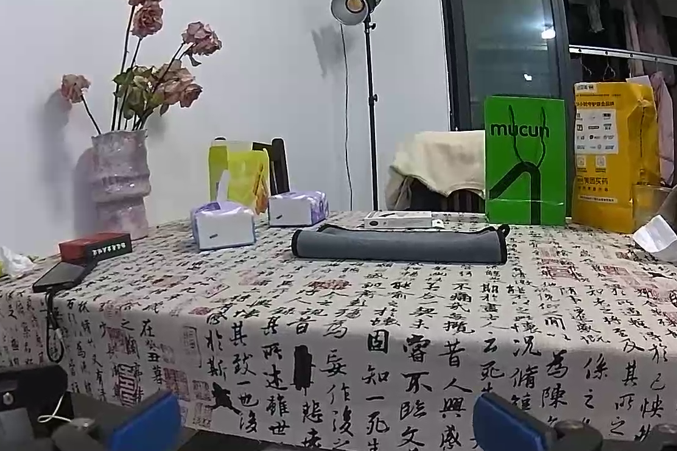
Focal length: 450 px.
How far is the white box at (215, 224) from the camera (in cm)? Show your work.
True size ≈ 10.6 cm
Edges: (191, 228), (254, 220)
Size in pixels = √((254 - 191)² + (228 - 220)²) = 64 px
Distance from the camera = focal length · true size / size in pixels = 450 · 10.6 / 64 = 74.5 cm
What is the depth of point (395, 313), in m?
0.399
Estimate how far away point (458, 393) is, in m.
0.353
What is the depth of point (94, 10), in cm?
81.2
